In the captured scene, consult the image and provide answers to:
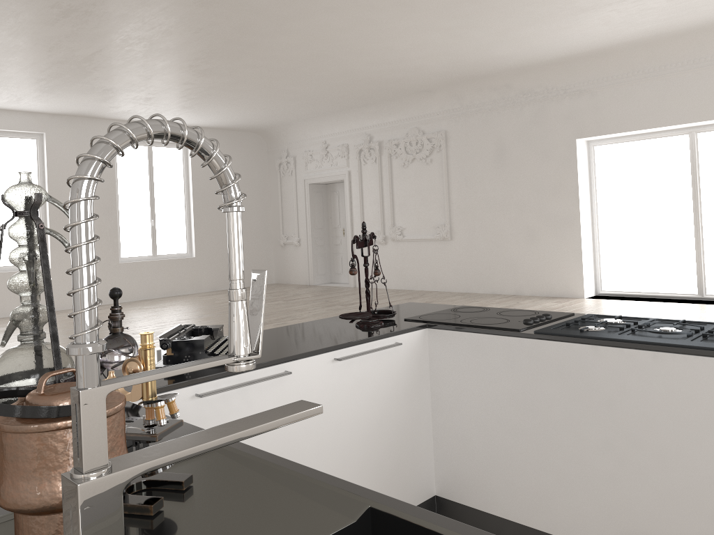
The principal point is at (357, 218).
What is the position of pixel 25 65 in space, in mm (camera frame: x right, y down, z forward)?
(-4636, -2133, 8619)

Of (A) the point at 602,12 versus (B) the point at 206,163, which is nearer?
(B) the point at 206,163

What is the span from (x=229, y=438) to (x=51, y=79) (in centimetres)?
1016

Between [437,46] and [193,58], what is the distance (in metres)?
3.43

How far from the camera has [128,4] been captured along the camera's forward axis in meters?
6.53

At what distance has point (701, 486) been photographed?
6.70 ft

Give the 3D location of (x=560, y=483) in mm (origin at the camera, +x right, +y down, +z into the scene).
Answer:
(788, 1028, 2390)

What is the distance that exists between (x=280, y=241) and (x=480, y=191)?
233 inches

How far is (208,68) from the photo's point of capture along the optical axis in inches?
363

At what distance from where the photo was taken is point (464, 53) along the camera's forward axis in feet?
29.7

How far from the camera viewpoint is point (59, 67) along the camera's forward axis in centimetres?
877

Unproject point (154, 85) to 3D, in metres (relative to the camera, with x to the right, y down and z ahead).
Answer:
(-3.32, -2.18, 10.09)

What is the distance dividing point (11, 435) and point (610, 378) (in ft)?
6.62

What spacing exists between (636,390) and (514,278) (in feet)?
29.2

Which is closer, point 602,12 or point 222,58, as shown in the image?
point 602,12

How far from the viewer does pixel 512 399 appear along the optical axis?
8.30ft

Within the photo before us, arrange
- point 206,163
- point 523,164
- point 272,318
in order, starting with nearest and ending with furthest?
1. point 206,163
2. point 272,318
3. point 523,164

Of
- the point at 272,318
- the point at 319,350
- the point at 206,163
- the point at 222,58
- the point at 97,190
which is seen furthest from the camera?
the point at 97,190

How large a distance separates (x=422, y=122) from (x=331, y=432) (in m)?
10.3

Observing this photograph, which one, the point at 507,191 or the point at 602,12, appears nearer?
the point at 602,12

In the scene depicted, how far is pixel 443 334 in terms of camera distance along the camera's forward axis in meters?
2.77

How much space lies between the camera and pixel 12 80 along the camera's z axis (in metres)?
9.36

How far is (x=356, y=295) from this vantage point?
39.7 feet
